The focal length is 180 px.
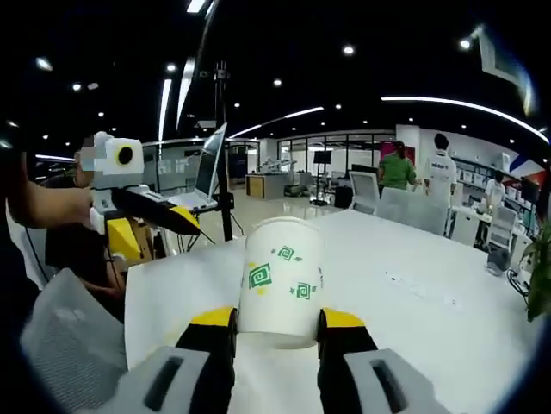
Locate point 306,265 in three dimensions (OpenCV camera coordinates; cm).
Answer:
(1.9, 2.8, 11.2)

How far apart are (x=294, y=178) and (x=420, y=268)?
5.01 meters

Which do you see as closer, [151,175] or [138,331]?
[138,331]

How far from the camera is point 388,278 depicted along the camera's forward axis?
404mm

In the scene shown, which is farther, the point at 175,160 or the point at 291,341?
the point at 175,160

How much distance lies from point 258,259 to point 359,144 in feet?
18.88

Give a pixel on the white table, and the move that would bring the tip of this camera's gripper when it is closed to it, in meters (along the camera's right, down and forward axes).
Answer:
(413, 285), offset (0.351, 0.112, 0.229)

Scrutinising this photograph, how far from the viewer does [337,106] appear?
133.84 inches

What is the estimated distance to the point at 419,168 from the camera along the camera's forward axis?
3.33 metres

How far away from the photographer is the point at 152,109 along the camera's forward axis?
9.715 ft

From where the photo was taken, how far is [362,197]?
1.97 meters

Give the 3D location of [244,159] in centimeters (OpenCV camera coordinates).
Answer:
(-99.9, -198.9, 551.3)

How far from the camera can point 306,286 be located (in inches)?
4.02

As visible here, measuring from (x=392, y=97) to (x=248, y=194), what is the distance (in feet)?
15.29

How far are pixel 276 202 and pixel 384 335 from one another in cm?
464.4

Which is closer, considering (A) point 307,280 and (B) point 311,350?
(A) point 307,280

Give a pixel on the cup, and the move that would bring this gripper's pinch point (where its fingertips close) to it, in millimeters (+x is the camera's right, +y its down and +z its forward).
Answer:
(279,280), offset (-10, -22, -27)

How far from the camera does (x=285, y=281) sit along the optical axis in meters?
0.10

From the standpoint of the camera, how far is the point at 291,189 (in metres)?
5.15
